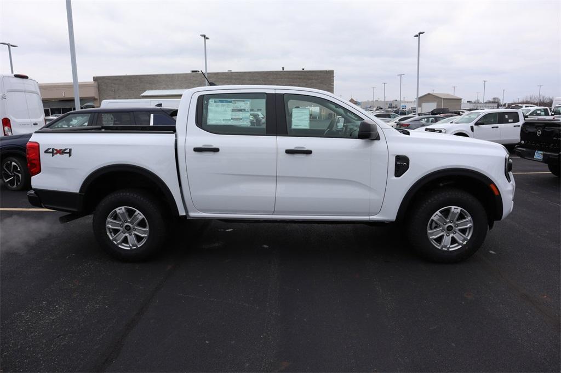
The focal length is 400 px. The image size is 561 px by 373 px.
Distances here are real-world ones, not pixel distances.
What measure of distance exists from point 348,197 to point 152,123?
19.6 feet

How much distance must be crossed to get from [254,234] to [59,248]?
8.17 feet

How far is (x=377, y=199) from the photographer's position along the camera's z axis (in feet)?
14.2

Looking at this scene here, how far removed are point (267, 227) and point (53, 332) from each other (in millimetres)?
3224

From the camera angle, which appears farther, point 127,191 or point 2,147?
point 2,147

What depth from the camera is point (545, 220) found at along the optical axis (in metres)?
6.22

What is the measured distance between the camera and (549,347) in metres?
2.92

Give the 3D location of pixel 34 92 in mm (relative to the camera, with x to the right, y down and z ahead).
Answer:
(-7271, -2780, 11875)

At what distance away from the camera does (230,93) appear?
14.6 ft

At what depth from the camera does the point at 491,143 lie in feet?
15.3

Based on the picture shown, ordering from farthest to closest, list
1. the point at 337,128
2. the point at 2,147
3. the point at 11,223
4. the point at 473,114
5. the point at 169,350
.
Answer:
the point at 473,114
the point at 2,147
the point at 11,223
the point at 337,128
the point at 169,350

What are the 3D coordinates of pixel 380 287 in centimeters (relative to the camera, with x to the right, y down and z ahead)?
(98, 99, 391)

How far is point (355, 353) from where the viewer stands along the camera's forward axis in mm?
2871

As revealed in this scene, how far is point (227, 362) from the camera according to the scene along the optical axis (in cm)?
277

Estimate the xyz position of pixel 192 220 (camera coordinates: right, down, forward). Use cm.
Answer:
(-139, 54, 631)

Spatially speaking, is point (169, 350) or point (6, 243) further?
point (6, 243)

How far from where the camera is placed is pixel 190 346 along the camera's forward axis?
9.70 ft

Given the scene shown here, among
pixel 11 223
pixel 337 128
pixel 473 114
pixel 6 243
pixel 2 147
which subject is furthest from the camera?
pixel 473 114

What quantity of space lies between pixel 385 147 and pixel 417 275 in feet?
4.54

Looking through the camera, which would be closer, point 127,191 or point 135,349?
point 135,349

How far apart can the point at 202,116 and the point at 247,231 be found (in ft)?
6.50

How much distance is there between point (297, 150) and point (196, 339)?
208 cm

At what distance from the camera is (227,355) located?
285 cm
